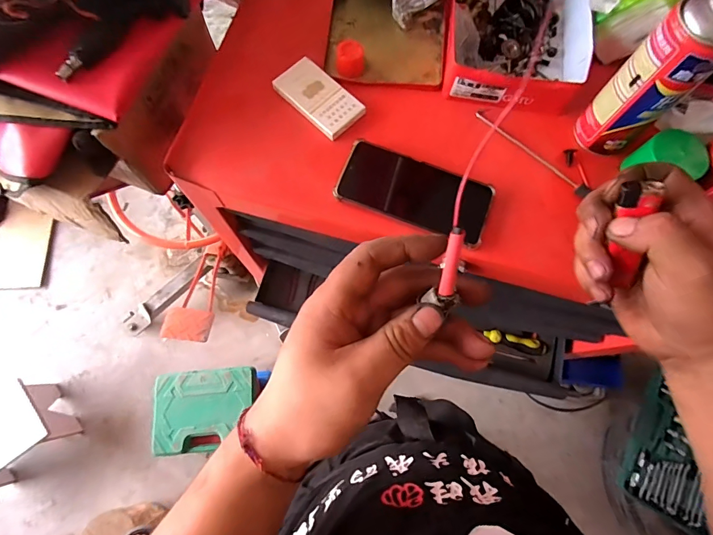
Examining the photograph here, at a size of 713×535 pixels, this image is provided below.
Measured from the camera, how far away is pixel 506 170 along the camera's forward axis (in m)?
0.449

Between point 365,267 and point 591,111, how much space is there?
384 millimetres

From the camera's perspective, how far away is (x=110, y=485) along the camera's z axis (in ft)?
4.182

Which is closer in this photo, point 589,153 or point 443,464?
point 443,464

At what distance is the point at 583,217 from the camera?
269mm

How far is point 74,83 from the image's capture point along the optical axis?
395 millimetres

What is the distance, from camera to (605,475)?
1354 mm

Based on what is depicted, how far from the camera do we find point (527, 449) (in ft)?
4.546

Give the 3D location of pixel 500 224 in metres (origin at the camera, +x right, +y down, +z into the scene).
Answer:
(0.158, -0.047, 0.431)

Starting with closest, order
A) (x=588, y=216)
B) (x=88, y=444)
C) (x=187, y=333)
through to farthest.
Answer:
(x=588, y=216) → (x=187, y=333) → (x=88, y=444)

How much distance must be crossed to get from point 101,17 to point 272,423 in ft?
1.428

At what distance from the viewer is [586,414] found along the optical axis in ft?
4.498

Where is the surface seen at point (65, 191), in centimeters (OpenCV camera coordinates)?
(-33.4, -8.8, 45.0)

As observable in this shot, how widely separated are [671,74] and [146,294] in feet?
5.053

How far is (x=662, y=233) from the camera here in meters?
0.222

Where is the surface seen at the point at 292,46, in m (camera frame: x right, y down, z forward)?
(-0.081, -0.278, 0.492)

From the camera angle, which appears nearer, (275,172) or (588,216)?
(588,216)

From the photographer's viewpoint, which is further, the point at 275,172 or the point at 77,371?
the point at 77,371

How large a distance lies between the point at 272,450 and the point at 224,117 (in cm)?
39.9

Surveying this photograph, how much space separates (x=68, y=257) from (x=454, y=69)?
1.579 m

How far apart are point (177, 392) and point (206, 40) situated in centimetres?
99.3

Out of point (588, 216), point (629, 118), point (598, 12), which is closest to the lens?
point (588, 216)

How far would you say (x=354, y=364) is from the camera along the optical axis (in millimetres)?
201
